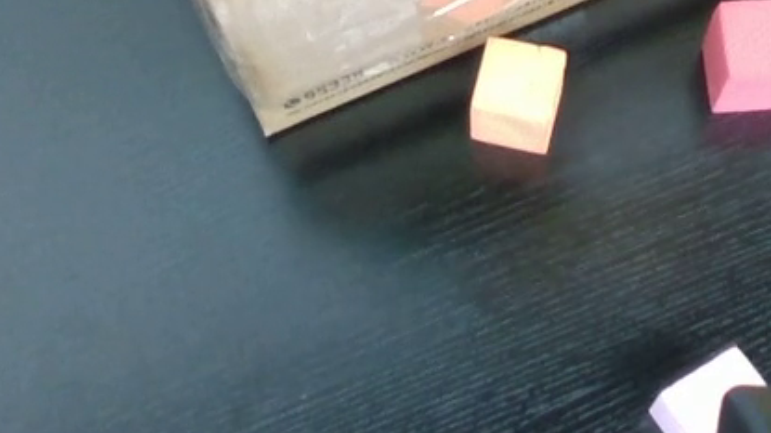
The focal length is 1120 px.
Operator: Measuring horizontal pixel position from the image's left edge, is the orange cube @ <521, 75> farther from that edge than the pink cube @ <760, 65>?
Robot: no
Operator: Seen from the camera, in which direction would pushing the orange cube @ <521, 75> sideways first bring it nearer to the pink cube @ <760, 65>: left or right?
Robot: right
